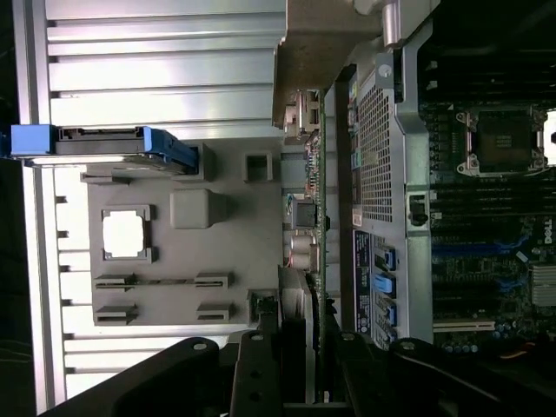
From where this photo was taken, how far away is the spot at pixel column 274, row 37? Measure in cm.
38.2

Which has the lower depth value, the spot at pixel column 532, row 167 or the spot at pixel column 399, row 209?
spot at pixel column 399, row 209

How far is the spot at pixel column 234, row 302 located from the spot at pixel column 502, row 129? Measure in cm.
34.9

